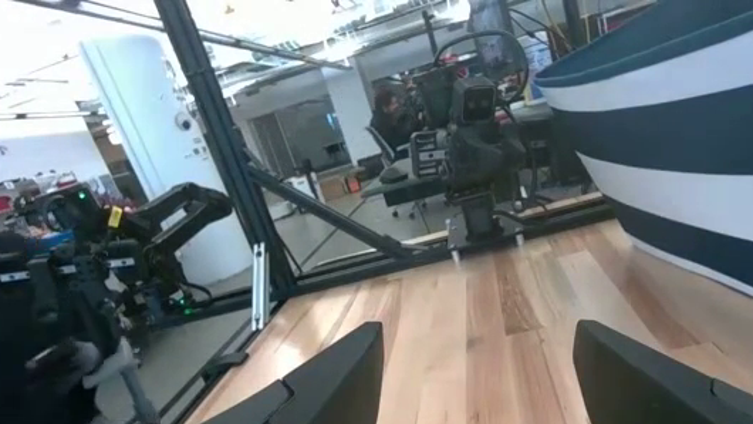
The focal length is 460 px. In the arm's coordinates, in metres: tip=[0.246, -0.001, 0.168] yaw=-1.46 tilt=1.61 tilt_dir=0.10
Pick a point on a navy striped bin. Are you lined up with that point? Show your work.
Navy striped bin: at (719, 104)
Where the gripper would land if lowered straight down: below the image
Offset right in the image ~ 0.183 m
Offset up in the image ~ 0.220 m
Image right, in the arm's axes = (cos(yaw), sin(yaw)) = (cos(-1.46), sin(-1.46)) = (0.111, -0.994)
Image up, in the arm's axes = (-sin(yaw), cos(yaw)) = (0.994, 0.111)
Move = offset right * image right + offset up * image up = 0.183 * (0.111, -0.994) + 0.220 * (0.994, 0.111) = (0.239, -0.157) m
New position = tip + move = (0.246, -0.001) + (0.239, -0.157) = (0.485, -0.158) m
Length of the move = sqrt(0.239**2 + (-0.157)**2) = 0.286 m
Lined up (within 0.02 m)? 0.286 >= 0.02, so no
